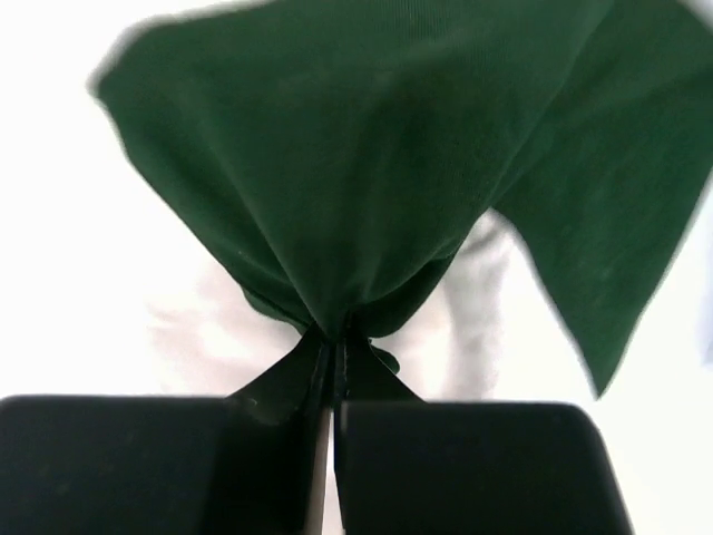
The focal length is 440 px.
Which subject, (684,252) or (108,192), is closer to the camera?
(108,192)

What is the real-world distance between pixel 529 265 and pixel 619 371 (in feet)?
0.266

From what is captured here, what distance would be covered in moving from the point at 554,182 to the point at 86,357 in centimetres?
20.1

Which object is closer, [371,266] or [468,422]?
[468,422]

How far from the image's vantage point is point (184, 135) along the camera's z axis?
5.72 inches

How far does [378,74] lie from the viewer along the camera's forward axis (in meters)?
0.140

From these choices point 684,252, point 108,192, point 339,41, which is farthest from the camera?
point 684,252

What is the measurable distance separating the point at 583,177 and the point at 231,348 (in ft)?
0.512

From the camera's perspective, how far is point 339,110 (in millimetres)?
144

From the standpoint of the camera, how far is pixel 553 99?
0.150 meters

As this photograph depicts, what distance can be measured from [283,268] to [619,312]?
145 millimetres

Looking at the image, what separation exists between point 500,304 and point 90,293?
16.8 cm

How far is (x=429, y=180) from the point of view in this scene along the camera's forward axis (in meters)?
0.153

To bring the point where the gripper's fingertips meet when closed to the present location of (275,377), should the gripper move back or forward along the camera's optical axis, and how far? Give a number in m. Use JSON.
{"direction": "back", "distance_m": 0.061}

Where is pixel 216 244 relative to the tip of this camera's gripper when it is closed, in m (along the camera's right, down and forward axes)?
(-0.044, -0.027, 0.008)

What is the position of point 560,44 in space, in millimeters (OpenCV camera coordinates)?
(66, -75, 141)

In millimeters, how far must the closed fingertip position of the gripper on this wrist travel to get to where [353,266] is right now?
20

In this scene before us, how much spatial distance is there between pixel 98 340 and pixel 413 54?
163mm

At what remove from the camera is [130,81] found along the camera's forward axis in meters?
0.141

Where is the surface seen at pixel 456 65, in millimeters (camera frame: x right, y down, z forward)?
(32, -68, 140)

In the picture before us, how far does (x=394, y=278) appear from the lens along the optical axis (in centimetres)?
15.5

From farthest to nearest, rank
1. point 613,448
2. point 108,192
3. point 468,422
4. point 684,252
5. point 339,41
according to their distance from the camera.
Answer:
point 613,448, point 684,252, point 108,192, point 339,41, point 468,422

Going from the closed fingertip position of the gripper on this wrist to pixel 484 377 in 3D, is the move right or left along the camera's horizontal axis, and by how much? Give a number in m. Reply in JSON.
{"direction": "right", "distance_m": 0.066}

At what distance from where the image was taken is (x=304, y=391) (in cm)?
8.0

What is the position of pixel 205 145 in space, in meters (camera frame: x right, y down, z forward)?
(-0.051, -0.043, 0.146)

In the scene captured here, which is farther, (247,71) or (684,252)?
(684,252)

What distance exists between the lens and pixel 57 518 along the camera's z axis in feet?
0.094
